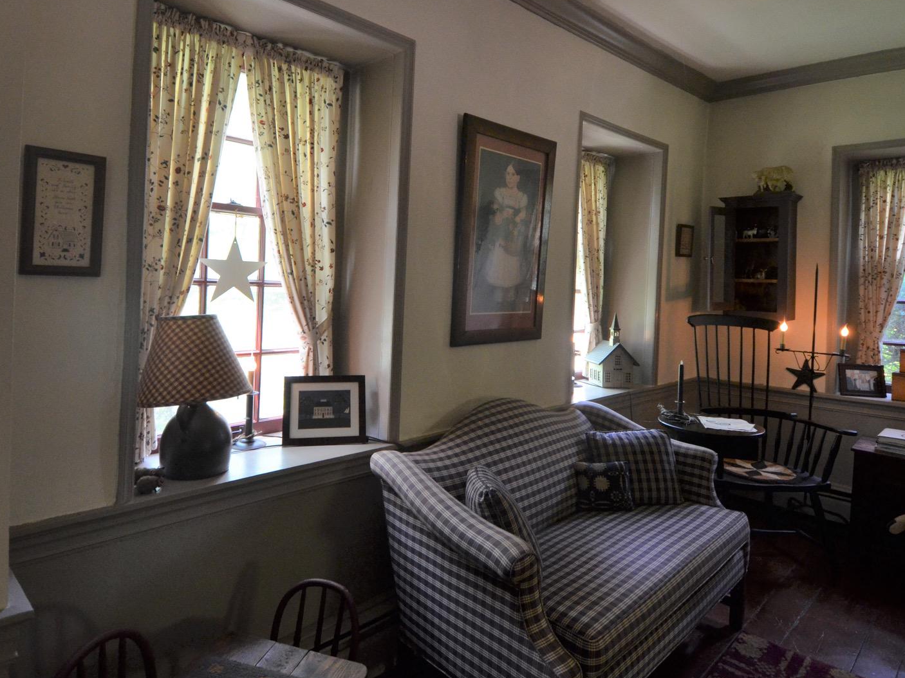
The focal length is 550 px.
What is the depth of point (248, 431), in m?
1.916
